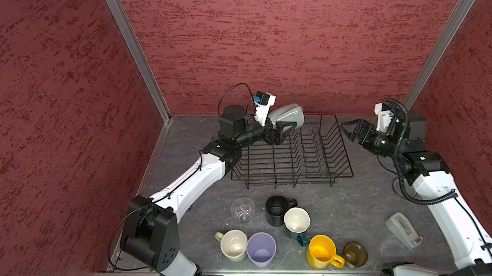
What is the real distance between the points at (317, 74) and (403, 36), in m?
0.357
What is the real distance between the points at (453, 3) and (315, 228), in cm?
94.0
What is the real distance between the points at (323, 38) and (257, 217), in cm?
73.1
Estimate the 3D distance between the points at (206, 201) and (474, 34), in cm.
112.6
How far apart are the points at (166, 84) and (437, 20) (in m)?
1.141
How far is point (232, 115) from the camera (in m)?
0.611
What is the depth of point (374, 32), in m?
0.934
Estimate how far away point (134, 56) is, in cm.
98.4
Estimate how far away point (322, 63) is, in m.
1.028
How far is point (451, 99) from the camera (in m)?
0.931
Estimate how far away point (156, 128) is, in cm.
119.2
